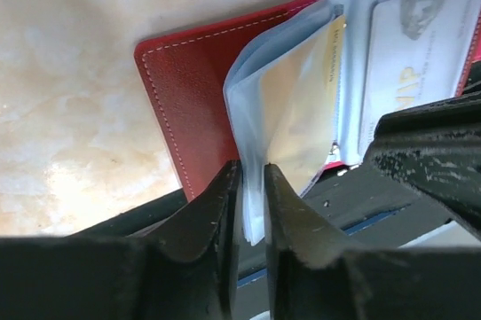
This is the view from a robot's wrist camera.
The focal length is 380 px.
Would an arrow drawn from the gripper pointing toward the white credit card at <422, 26> aim to the right or left? Answer in JSON.
Answer: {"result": "right"}
For a person standing where the camera is and facing the same way, which hand, left or right, is nearer to the white credit card at <422, 26>? Answer in JSON.
Answer: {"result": "right"}
